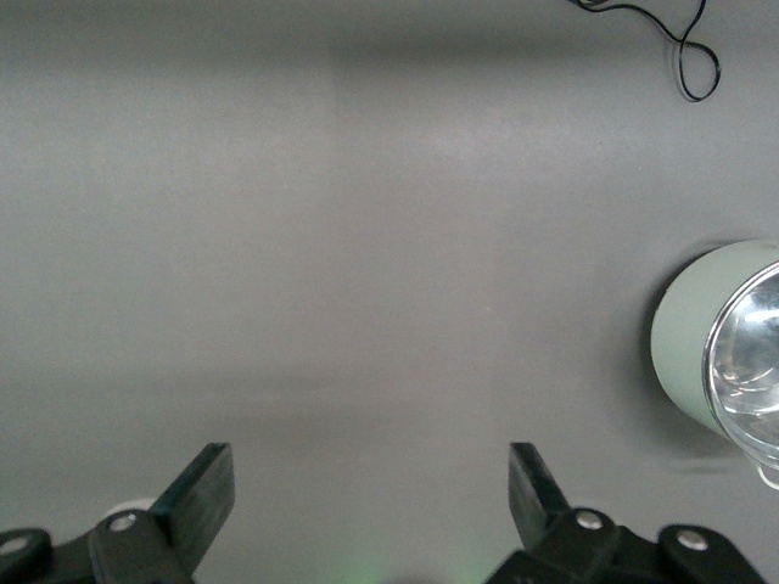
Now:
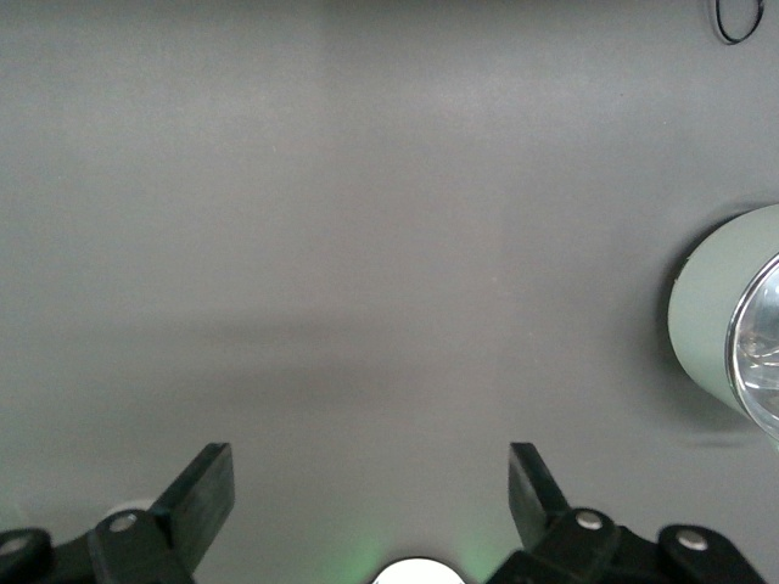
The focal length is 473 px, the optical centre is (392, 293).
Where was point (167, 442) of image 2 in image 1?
[170, 466]
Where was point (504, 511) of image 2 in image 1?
[500, 538]
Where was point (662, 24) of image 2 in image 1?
[634, 84]
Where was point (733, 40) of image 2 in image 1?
[696, 98]
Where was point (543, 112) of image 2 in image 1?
[531, 157]
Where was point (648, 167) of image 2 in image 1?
[627, 207]
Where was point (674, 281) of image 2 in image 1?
[655, 311]
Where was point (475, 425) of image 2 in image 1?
[471, 450]
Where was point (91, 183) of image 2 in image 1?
[114, 215]
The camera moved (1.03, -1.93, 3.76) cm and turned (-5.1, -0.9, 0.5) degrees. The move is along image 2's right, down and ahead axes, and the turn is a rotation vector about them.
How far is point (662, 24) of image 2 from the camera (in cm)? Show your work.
In image 1: (634, 84)
Lens distortion: small
Corrected for the turn = (634, 84) rotated by (5.1, 0.9, -0.5) degrees = (653, 27)
Parallax in x = 653 - 662 = -9 px, too small to triangulate
Depth ≈ 51.0 cm
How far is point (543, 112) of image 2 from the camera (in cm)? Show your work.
In image 1: (531, 157)
Lens distortion: small
Corrected for the turn = (531, 157) rotated by (5.1, 0.9, -0.5) degrees = (542, 108)
Parallax in y = 108 - 112 = -4 px, too small to triangulate
Depth ≈ 53.5 cm
